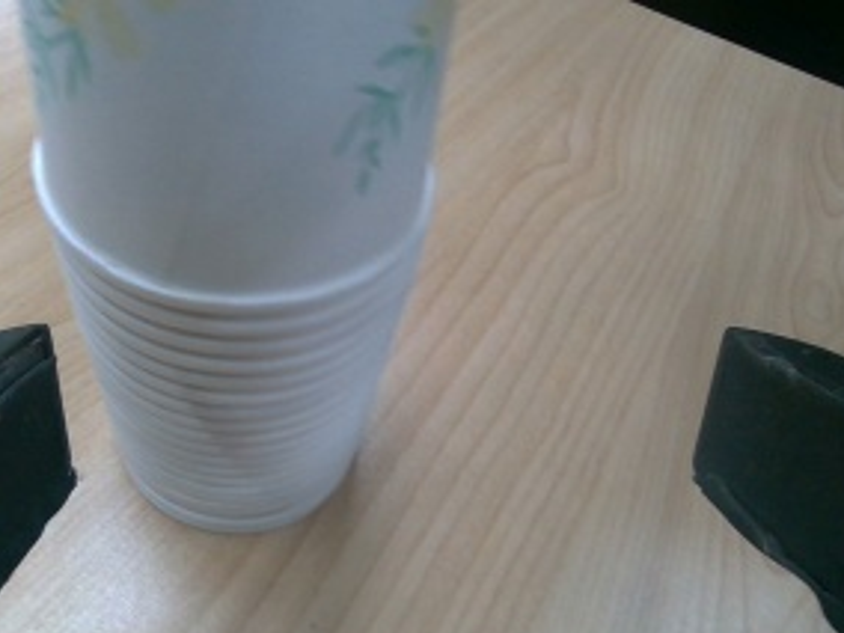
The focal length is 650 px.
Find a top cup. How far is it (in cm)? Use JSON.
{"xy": [239, 111], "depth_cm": 7.6}
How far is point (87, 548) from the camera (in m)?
0.169
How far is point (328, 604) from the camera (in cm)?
16.9
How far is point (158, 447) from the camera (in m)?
0.144
